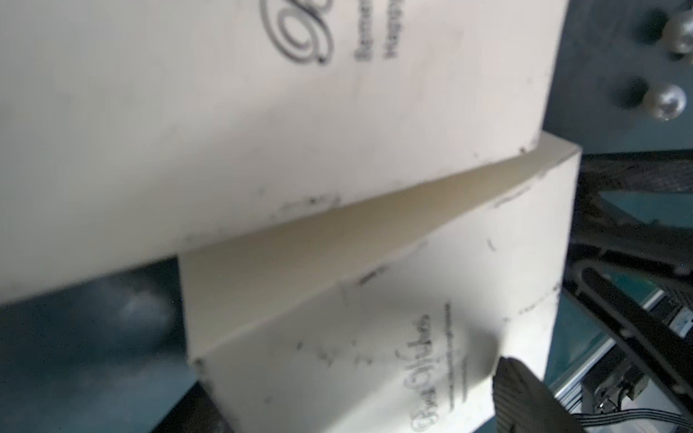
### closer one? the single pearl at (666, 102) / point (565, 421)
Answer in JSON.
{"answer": "point (565, 421)"}

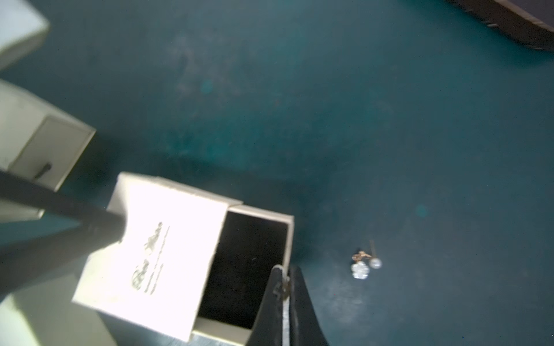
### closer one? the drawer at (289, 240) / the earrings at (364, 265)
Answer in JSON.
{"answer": "drawer"}

